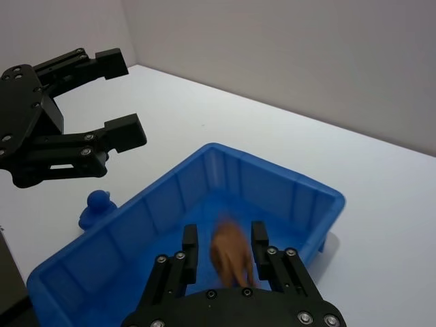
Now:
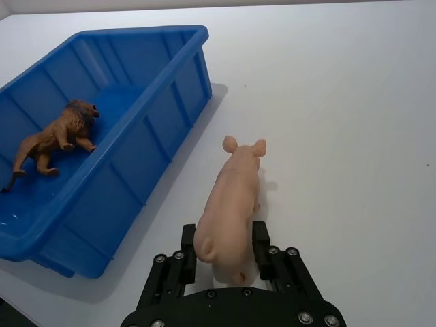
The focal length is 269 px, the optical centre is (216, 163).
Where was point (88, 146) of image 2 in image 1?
hidden
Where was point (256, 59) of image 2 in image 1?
[372, 213]
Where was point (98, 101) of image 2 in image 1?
[206, 204]
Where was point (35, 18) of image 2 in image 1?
[156, 74]
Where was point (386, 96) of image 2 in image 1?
out of view
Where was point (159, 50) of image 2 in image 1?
[286, 190]
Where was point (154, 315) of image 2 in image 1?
on the gripper
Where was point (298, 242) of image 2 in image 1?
out of view
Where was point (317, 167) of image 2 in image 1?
out of view
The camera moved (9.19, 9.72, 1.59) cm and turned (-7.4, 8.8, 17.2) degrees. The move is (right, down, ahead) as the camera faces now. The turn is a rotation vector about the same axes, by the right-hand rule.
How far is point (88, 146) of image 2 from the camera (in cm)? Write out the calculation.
In image 1: hidden, so can't triangulate
Depth ≈ 26.7 cm
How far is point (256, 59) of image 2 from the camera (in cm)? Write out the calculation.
In image 1: (372, 213)
Lens distortion: small
Without the rotation = (372, 213) rotated by (7.4, -8.8, -17.2) degrees = (323, 137)
Parallax in y = 137 − 59 = 78 px
Pixels from centre = 137 − 163 = -26 px
Depth = (focal length × move down − pixels from centre × move ahead) / parallax = (269 × 9.72 − (-26) × 1.59) / 78 = (2614.68 − (-41.34)) / 78 = 2656.02 / 78 = 34.1 cm
